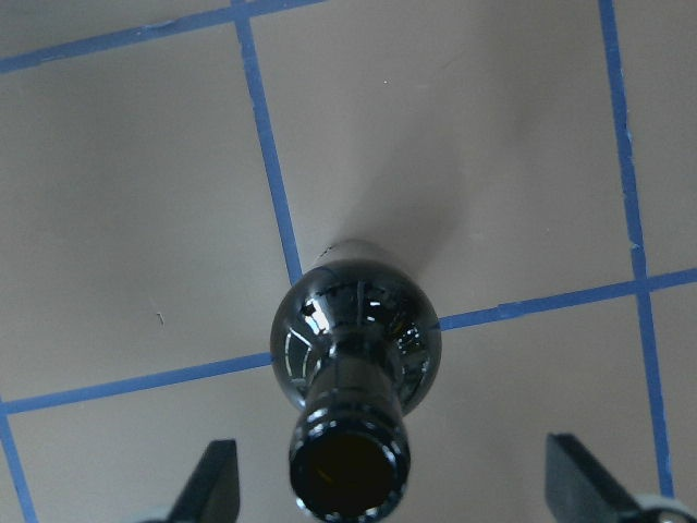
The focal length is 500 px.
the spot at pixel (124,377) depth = 0.372 m
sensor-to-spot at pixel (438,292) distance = 0.360 m
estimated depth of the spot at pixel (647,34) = 0.336 m
